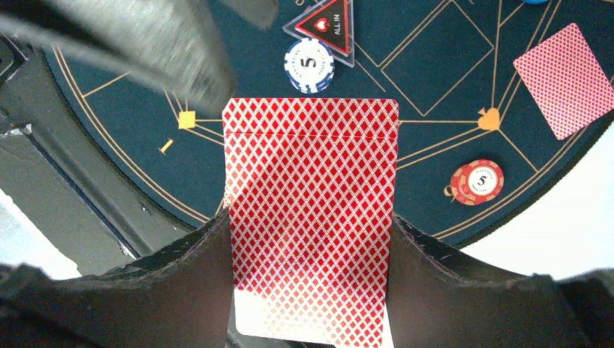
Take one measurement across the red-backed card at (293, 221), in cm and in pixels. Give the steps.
True span ≈ 6.1 cm
Edges: (231, 221), (390, 223)
Span in pixels = √((390 - 231)² + (223 - 221)²) = 159 px
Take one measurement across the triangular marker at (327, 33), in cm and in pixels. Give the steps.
True span ≈ 5.5 cm
Edges: (291, 34), (353, 33)
Span in pixels = √((353 - 291)² + (34 - 33)²) = 62 px
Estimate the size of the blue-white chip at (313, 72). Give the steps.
True span ≈ 4.4 cm
Edges: (297, 40), (322, 90)
Span in pixels = √((322 - 297)² + (90 - 40)²) = 56 px
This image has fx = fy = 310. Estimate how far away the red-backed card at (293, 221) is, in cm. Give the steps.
Depth = focal length · true span / span in pixels = 310 · 6.1 / 159 = 11.9 cm
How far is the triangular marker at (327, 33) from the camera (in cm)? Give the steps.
Depth = focal length · true span / span in pixels = 310 · 5.5 / 62 = 27.5 cm
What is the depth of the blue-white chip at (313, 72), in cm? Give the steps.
Depth = focal length · true span / span in pixels = 310 · 4.4 / 56 = 24.4 cm
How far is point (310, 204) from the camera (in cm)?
11.6
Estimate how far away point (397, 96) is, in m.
0.291
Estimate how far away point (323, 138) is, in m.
0.110
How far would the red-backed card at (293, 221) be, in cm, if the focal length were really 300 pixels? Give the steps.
Depth = focal length · true span / span in pixels = 300 · 6.1 / 159 = 11.5 cm
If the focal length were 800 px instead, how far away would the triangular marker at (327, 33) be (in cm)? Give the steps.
Depth = focal length · true span / span in pixels = 800 · 5.5 / 62 = 71.0 cm
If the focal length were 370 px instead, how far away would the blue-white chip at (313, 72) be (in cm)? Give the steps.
Depth = focal length · true span / span in pixels = 370 · 4.4 / 56 = 29.1 cm
